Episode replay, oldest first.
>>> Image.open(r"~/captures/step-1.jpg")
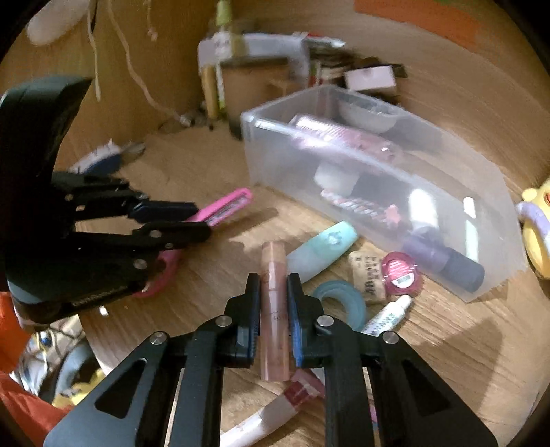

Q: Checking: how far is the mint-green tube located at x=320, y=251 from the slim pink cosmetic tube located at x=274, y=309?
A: Just about 6.2cm.
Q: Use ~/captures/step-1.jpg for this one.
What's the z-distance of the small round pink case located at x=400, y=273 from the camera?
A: Approximately 13.6cm.
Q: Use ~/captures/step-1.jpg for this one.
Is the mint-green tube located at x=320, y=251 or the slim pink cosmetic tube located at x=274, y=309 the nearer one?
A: The closer one is the slim pink cosmetic tube.
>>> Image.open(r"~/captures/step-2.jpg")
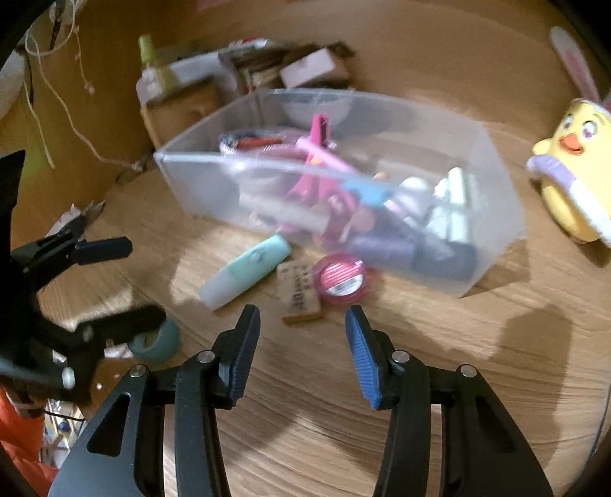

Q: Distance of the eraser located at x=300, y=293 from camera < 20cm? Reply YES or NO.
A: YES
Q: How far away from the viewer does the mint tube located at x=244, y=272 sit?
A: 15.4cm or so.
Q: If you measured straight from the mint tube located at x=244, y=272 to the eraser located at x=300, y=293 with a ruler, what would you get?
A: Looks like 4.1cm.
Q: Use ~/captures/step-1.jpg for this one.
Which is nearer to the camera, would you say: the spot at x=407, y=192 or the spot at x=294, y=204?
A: Looks like the spot at x=407, y=192.
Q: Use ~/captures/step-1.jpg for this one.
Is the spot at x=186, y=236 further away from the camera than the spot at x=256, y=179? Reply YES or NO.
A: NO
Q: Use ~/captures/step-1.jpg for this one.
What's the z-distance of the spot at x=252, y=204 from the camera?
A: It's about 19.8cm away.
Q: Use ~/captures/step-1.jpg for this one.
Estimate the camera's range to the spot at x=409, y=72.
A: Depth: 21.4cm.
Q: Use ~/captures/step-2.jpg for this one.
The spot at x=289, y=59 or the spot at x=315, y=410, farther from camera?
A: Probably the spot at x=289, y=59.
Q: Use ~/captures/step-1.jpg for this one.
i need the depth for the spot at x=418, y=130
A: It's roughly 18.9cm from the lens.
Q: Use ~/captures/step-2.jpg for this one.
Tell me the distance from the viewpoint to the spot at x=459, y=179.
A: 18.6cm.
